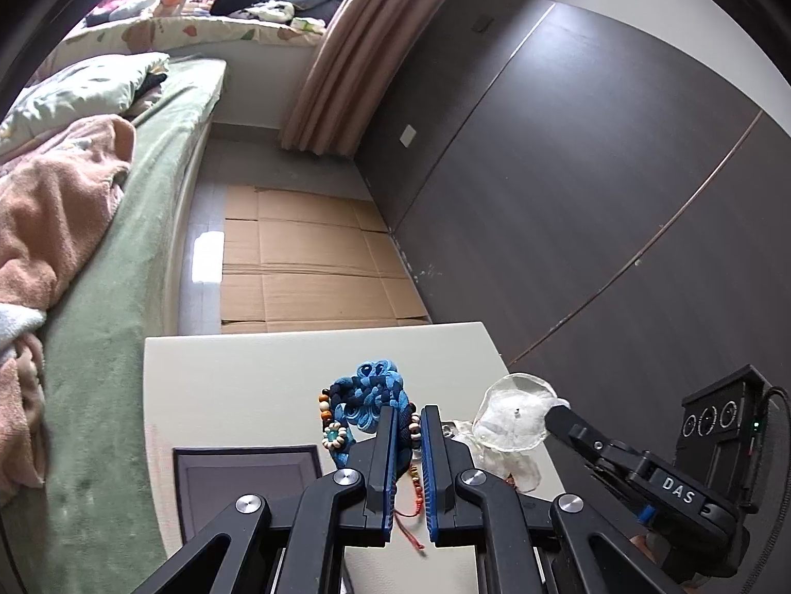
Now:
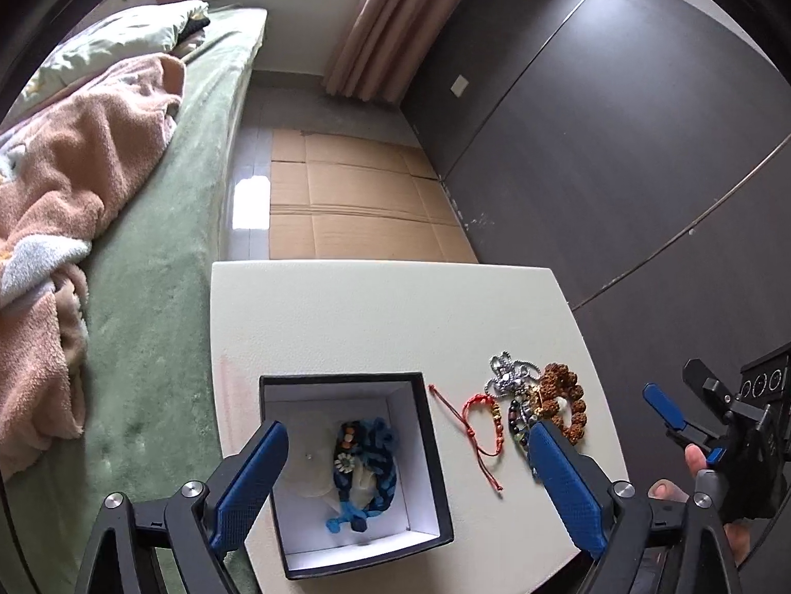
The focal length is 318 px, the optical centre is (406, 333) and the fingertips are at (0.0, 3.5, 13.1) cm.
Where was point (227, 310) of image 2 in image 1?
[158, 384]
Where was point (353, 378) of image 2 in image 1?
[261, 450]
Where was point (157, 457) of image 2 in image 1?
[104, 509]
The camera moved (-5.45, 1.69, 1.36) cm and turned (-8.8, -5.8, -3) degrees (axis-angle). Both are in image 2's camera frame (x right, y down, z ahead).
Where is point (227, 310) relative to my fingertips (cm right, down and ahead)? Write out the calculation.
Same point in image 1: (158, 384)
Lens distortion: too large to triangulate
Depth ≈ 22.5 cm
Right of the camera ≈ -14.3 cm
Down from the camera ≈ -1.8 cm
Offset = (right, down, depth) - fingertips = (-14.3, -1.8, 22.5) - (0.0, 3.5, 13.1) = (-14.3, -5.3, 9.4) cm
Would the fingertips close on that exact spot? no
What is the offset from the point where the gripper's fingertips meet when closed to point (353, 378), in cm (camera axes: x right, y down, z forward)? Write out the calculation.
Same point in image 1: (261, 450)
Lens distortion: too large to triangulate
Depth ≈ 19.1 cm
Right of the camera = (x - centre x) * depth / focal length = (353 - 406) * 19.1 / 318 = -3.2 cm
Down from the camera = (y - centre y) * depth / focal length = (378 - 333) * 19.1 / 318 = 2.7 cm
Offset = (right, down, depth) - fingertips = (-3.2, 2.7, 19.1) - (0.0, 3.5, 13.1) = (-3.2, -0.8, 6.0) cm
Would the fingertips close on that exact spot? no
